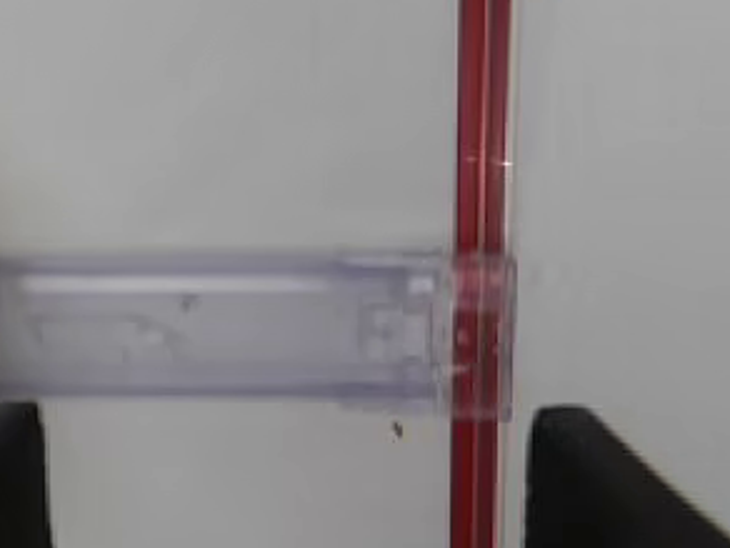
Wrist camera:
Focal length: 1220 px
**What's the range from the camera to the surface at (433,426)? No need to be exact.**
28 centimeters.

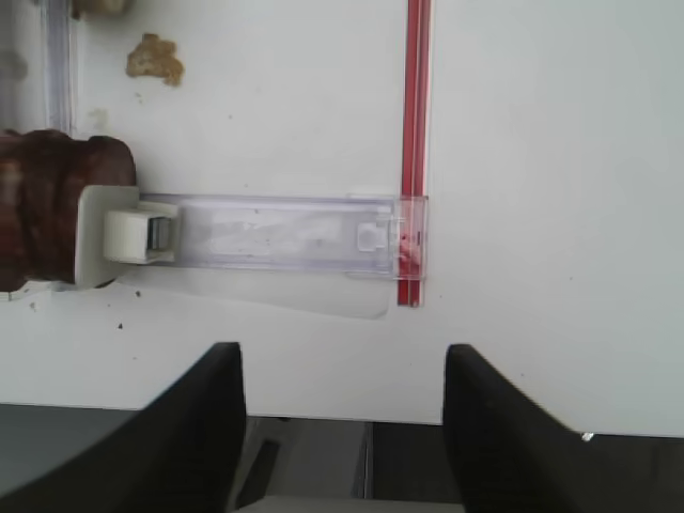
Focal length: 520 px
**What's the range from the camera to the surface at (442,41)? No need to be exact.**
23 centimeters.

